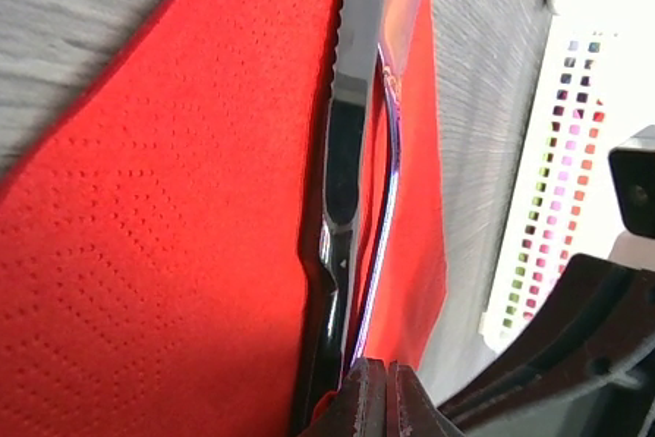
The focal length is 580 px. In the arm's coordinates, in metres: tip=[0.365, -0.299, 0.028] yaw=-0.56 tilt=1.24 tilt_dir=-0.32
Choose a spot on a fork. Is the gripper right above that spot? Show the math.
Fork: pixel (403, 10)
Where the gripper would land: (332, 361)
Offset right in the image ≈ 0.036 m
Offset up in the image ≈ 0.079 m
Image right, in the arm's axes = (cos(yaw), sin(yaw)) = (cos(-0.56), sin(-0.56)) = (0.847, -0.531)
Image up, in the arm's axes = (-sin(yaw), cos(yaw)) = (0.531, 0.847)
Move = offset right × image right + offset up × image up = 0.036 × (0.847, -0.531) + 0.079 × (0.531, 0.847) = (0.072, 0.048) m
Target = tip + move = (0.365, -0.299) + (0.072, 0.048) = (0.437, -0.251) m
Distance to move = √(0.072² + 0.048²) = 0.087 m
Lined up (within 0.02 m)? 0.087 ≥ 0.02, so no
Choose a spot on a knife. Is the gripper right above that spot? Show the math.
Knife: pixel (331, 206)
Where the gripper would land: (332, 361)
Offset right in the image ≈ -0.005 m
Offset up in the image ≈ 0.049 m
Image right, in the arm's axes = (cos(yaw), sin(yaw)) = (cos(-0.56), sin(-0.56)) = (0.847, -0.531)
Image up, in the arm's axes = (-sin(yaw), cos(yaw)) = (0.531, 0.847)
Move = offset right × image right + offset up × image up = -0.005 × (0.847, -0.531) + 0.049 × (0.531, 0.847) = (0.022, 0.044) m
Target = tip + move = (0.365, -0.299) + (0.022, 0.044) = (0.387, -0.255) m
Distance to move = √(0.022² + 0.044²) = 0.049 m
Lined up (within 0.02 m)? 0.049 ≥ 0.02, so no
